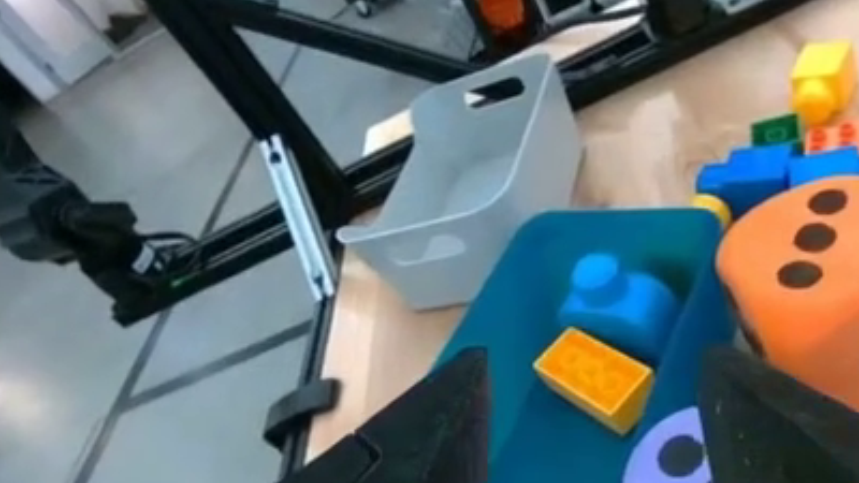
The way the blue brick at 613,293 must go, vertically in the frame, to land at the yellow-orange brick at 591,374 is down.
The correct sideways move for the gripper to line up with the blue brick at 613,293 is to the right.
